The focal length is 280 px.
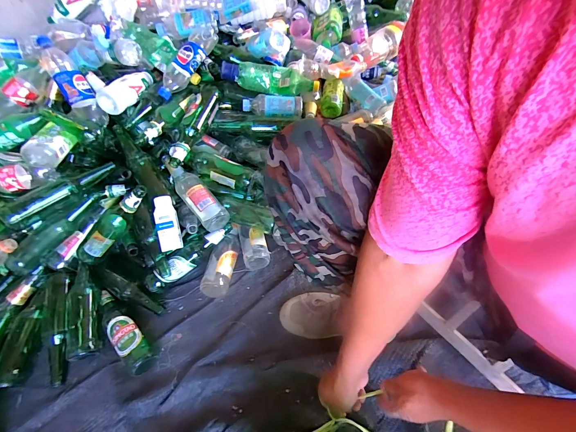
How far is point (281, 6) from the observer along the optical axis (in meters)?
0.921

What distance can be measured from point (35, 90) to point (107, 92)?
224 millimetres

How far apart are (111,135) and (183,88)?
22.9cm

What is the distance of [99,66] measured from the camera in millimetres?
782

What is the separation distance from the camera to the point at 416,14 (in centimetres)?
19.0

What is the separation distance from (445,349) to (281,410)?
0.387m

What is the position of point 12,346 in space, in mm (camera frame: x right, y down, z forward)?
(-634, 300, 656)

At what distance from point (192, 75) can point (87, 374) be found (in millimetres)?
794

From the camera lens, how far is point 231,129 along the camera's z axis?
32.73 inches

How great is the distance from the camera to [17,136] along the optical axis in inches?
26.84

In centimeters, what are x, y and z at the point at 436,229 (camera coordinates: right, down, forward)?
(13.7, 1.3, 26.3)

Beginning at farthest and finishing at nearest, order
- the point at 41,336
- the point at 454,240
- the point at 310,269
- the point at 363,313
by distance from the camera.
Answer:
1. the point at 41,336
2. the point at 310,269
3. the point at 363,313
4. the point at 454,240

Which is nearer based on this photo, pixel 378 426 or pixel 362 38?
pixel 378 426

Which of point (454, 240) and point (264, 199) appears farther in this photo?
point (264, 199)

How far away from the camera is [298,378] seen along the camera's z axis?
627 mm

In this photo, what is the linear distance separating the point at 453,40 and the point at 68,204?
84.1 cm

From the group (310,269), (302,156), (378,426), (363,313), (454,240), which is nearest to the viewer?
(454,240)

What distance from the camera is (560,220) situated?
182mm

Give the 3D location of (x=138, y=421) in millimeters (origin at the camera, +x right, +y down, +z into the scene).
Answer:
(-316, 435, 604)

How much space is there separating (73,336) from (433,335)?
2.709 feet

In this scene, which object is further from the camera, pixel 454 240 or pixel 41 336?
pixel 41 336

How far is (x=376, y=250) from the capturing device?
0.357 m

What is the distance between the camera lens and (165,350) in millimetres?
692
